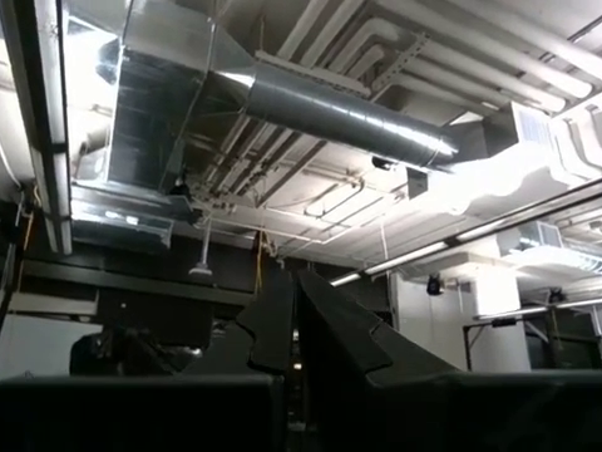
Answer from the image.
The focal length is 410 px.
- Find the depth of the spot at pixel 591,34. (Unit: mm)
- 2298 mm.
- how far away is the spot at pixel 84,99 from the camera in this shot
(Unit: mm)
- It's 2651 mm away.
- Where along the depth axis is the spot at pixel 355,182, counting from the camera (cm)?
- Roughly 379.4 cm from the viewpoint.
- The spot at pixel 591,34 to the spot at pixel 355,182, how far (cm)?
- Best guess: 193.8 cm.
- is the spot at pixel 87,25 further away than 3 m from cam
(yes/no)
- No.
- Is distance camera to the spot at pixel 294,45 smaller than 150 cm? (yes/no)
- No.
